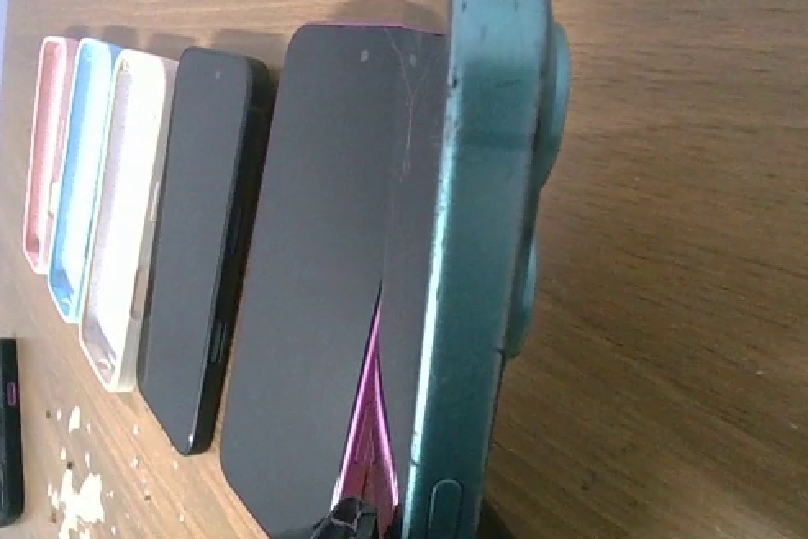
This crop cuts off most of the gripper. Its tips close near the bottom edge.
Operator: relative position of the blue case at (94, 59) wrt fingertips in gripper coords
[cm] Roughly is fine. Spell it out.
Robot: left: eighteen centimetres, up: four centimetres and forward: thirty-one centimetres
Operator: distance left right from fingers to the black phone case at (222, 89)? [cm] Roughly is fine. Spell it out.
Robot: left: seven centimetres
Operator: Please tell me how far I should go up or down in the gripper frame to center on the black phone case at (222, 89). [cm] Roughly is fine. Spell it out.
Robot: up: four centimetres
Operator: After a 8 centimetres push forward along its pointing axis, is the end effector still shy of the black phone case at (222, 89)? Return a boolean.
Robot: true
